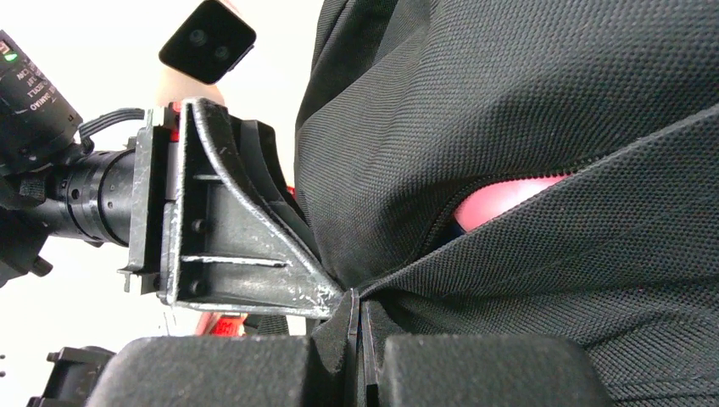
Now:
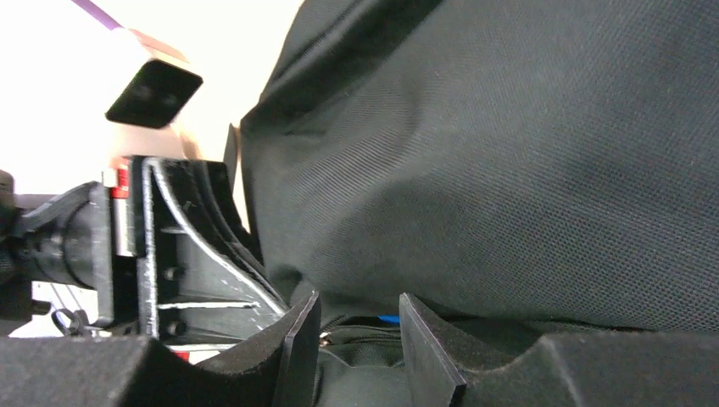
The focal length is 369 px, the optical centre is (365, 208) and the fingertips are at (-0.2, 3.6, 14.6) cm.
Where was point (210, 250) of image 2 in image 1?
[244, 199]
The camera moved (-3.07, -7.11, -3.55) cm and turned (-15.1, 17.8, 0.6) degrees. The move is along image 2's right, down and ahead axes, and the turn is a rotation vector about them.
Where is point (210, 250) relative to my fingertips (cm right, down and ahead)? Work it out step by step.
In image 1: (244, 199)
Lens distortion: small
Without the rotation = (244, 199) rotated by (15.1, -17.8, -0.6) degrees = (86, 89)
Shift in y = 89 - 250 = -161 px
Pixels from centre = 89 - 208 = -119 px
Depth = (focal length * move down - pixels from centre * move ahead) / shift = (369 * (-7.11) - (-119) * (-3.55)) / (-161) = (-2623.59 - 422.45) / (-161) = -3046.04 / (-161) = 18.9 cm
Right of the camera = (x - centre x) * depth / focal length = (210 - 365) * 18.9 / 369 = -7.9 cm
Down from the camera = (y - centre y) * depth / focal length = (250 - 208) * 18.9 / 369 = 2.2 cm
From the fingertips = (right, down, depth) - fingertips = (-7.9, 2.2, 18.9) - (-0.2, 3.6, 14.6) = (-7.7, -1.4, 4.3) cm
Would the fingertips close on that exact spot? no
